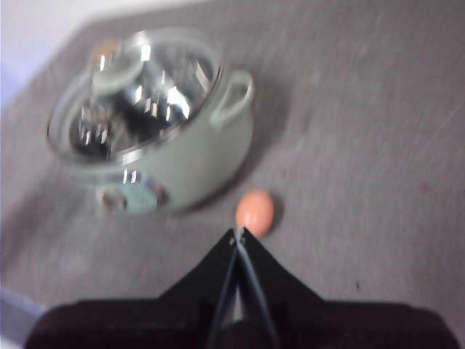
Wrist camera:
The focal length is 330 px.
Is the egg at (256, 209) positioned to the left or right of the gripper in this frame?
Options: left | right
right
Camera distance of the egg at (256, 209)?
Options: 372 millimetres | 579 millimetres
372 millimetres
